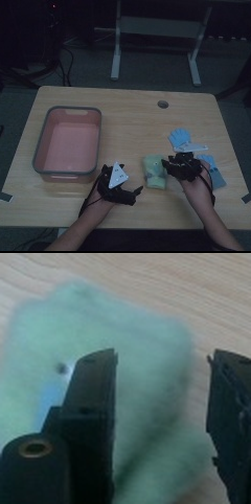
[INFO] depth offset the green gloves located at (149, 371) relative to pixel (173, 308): -0.089 m
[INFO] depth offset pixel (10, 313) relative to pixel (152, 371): 0.090 m
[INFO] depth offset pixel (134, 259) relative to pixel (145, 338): 0.098 m
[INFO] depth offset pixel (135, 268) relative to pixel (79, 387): 0.133 m
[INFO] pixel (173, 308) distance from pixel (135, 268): 0.032 m
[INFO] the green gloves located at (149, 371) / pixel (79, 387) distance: 0.035 m
